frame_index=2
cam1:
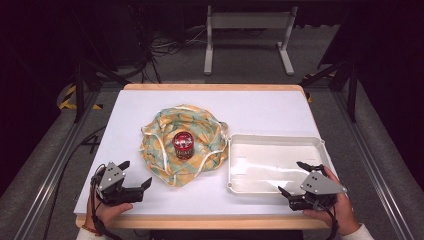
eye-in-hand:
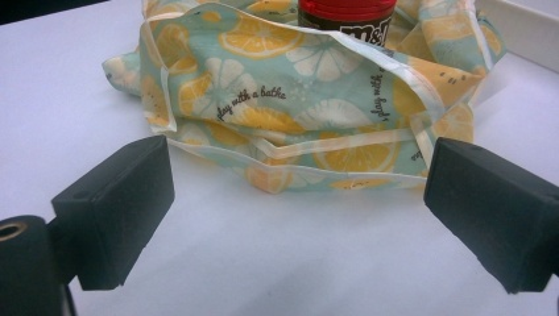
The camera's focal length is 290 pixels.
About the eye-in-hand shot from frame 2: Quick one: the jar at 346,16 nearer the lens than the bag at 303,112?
Nope.
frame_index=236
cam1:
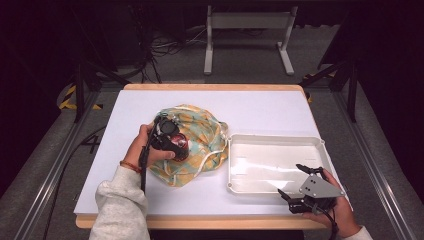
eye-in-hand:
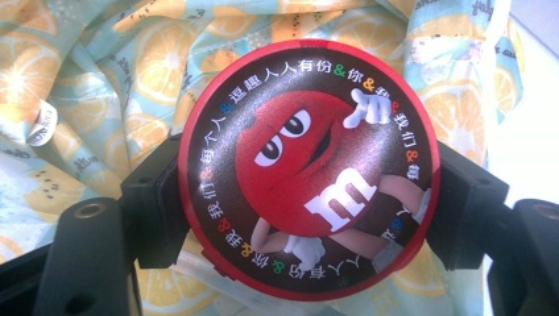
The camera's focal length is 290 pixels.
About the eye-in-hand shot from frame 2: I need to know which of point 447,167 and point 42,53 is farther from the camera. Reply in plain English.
Point 42,53, it's more distant.
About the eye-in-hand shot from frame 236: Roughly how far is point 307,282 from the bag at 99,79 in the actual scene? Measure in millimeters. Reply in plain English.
I get 149 mm.
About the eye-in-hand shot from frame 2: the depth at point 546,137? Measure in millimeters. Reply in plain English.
Looks like 187 mm.
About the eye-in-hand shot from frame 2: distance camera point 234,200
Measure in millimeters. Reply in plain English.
161 mm or so.
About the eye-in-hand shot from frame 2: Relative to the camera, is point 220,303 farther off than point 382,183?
Nope.
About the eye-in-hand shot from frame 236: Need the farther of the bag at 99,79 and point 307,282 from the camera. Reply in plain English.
It would be the bag at 99,79.
